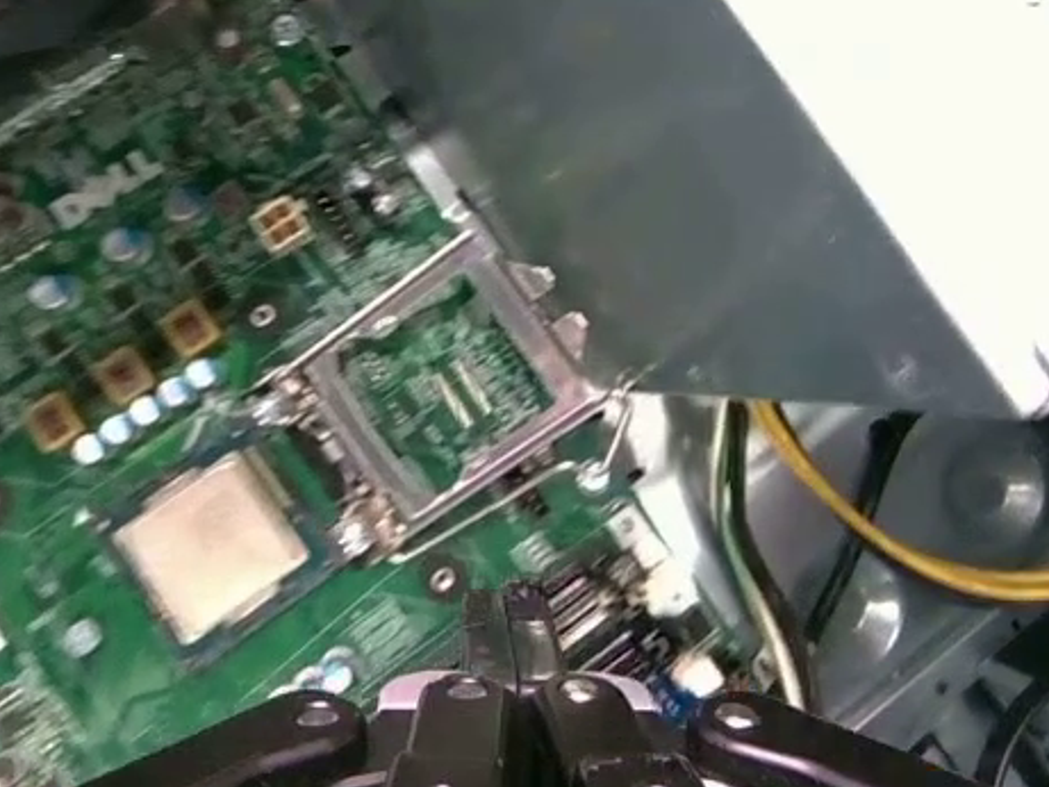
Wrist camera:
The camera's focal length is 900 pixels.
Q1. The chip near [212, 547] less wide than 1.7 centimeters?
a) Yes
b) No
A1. b)

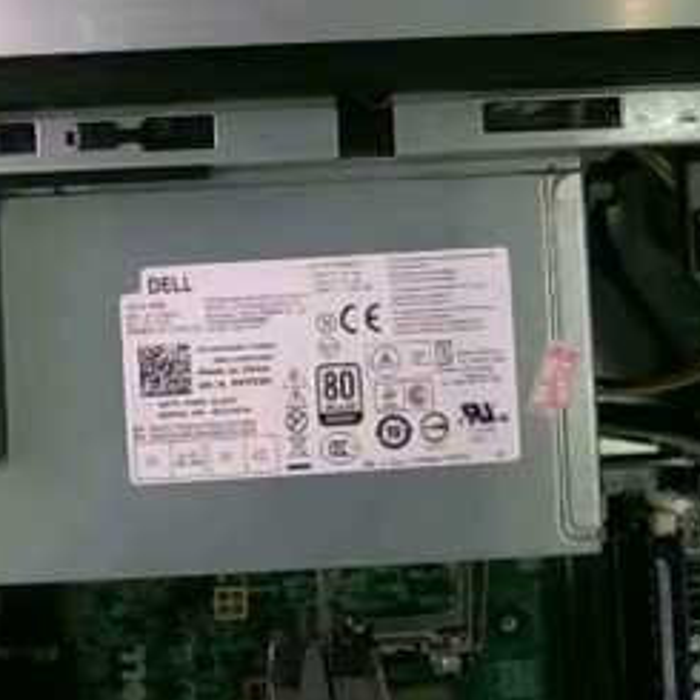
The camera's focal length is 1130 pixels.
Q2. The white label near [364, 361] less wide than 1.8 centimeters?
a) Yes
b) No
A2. b)

